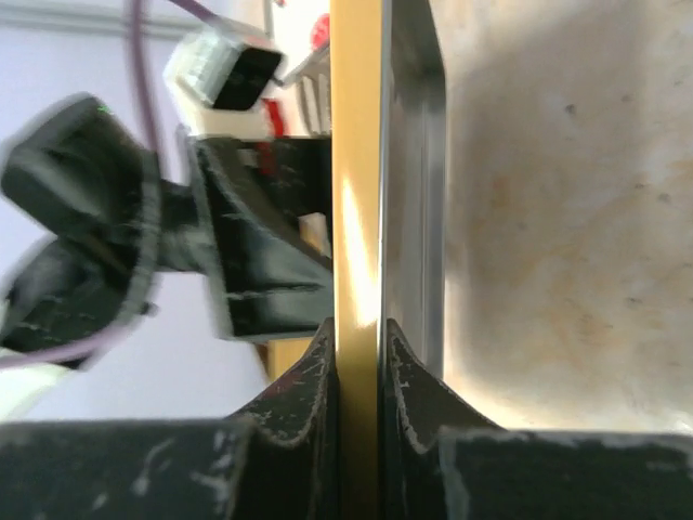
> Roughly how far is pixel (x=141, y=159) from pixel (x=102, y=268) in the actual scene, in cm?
Looks like 7 centimeters.
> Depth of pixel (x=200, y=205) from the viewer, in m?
Depth: 0.23 meters.
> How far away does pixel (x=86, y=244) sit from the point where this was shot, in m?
Somewhere near 0.29 meters.
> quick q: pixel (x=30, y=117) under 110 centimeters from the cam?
yep
